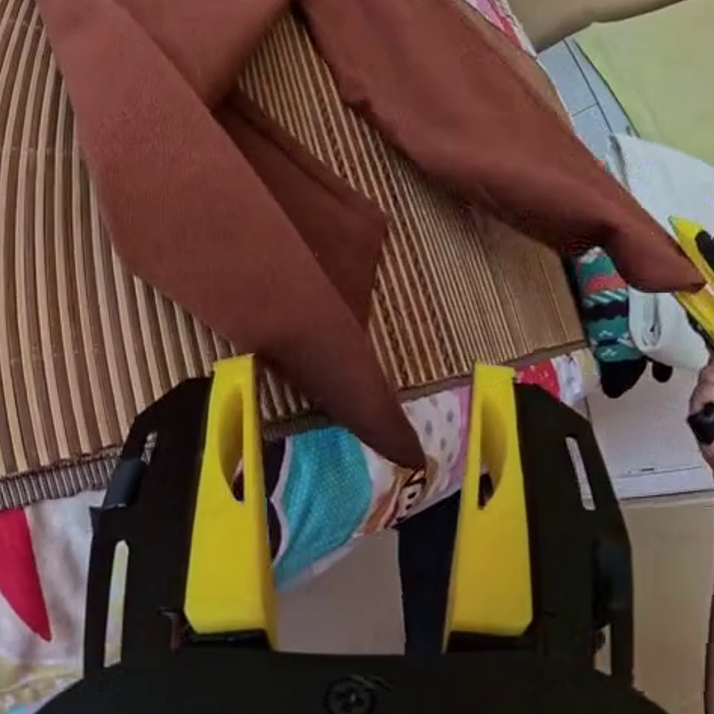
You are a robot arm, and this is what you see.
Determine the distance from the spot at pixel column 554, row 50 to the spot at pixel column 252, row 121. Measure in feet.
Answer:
Approximately 8.9 ft
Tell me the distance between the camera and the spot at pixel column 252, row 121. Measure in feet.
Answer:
Approximately 0.9 ft
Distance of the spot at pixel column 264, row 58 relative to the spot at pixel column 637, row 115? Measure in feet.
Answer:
Approximately 8.1 ft
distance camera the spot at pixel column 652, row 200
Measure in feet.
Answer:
Approximately 2.3 ft
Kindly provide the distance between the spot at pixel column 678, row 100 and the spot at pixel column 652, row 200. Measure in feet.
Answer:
Approximately 6.2 ft
